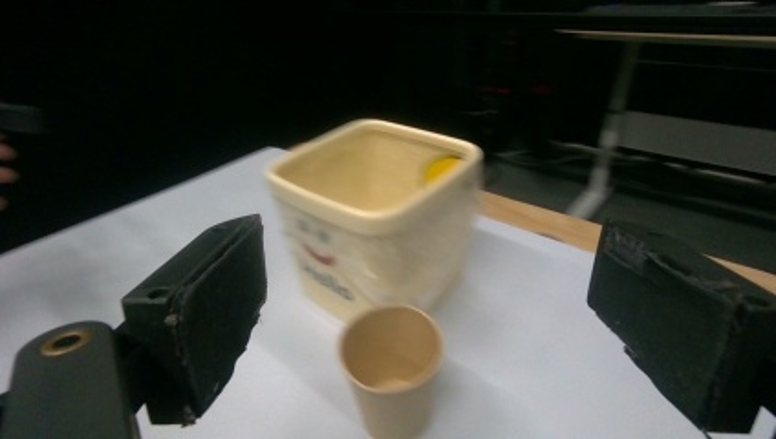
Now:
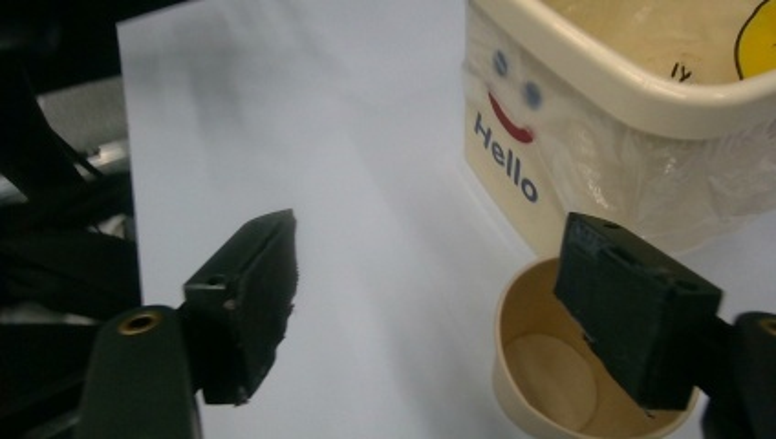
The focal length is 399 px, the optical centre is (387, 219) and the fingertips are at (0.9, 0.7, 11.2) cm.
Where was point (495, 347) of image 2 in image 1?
[347, 372]
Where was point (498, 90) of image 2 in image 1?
[306, 240]
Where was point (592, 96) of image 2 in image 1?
[347, 226]
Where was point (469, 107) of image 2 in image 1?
[294, 257]
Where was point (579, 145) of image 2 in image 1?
[354, 253]
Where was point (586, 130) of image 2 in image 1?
[353, 245]
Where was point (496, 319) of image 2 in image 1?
[338, 356]
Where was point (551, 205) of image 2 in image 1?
[358, 295]
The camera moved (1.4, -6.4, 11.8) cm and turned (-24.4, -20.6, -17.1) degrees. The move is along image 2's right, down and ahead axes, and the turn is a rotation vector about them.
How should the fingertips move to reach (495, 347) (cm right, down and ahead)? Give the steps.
In image 1: (347, 372)
Lens distortion: small
Corrected for the turn = (347, 372) rotated by (24.4, 20.6, 17.1) degrees = (474, 201)
Shift in y = 201 - 347 = -146 px
Pixels from centre = 201 - 219 = -18 px
Depth = (focal length * move down - pixels from centre * move ahead) / shift = (399 * (-6.4) - (-18) * 11.8) / (-146) = (-2553.6 - (-212.4)) / (-146) = -2341.2 / (-146) = 16.0 cm
Right of the camera = (x - centre x) * depth / focal length = (495 - 387) * 16.0 / 399 = 4.3 cm
Down from the camera = (y - centre y) * depth / focal length = (347 - 219) * 16.0 / 399 = 5.1 cm
Offset = (right, down, depth) - fingertips = (4.3, 5.1, 16.0) - (0.9, 0.7, 11.2) = (3.4, 4.4, 4.8) cm
Is that point where the fingertips would close? no
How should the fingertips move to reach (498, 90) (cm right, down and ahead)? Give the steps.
In image 1: (306, 240)
Lens distortion: small
Corrected for the turn = (306, 240) rotated by (24.4, 20.6, 17.1) degrees = (475, 59)
Shift in y = 59 - 90 = -31 px
Pixels from centre = 59 - 219 = -160 px
Depth = (focal length * move down - pixels from centre * move ahead) / shift = (399 * (-6.4) - (-160) * 11.8) / (-31) = (-2553.6 - (-1888)) / (-31) = -665.6 / (-31) = 21.5 cm
Right of the camera = (x - centre x) * depth / focal length = (498 - 387) * 21.5 / 399 = 6.0 cm
Down from the camera = (y - centre y) * depth / focal length = (90 - 219) * 21.5 / 399 = -7.0 cm
Offset = (right, down, depth) - fingertips = (6.0, -7.0, 21.5) - (0.9, 0.7, 11.2) = (5.1, -7.7, 10.3) cm
Is that point where the fingertips would close? no
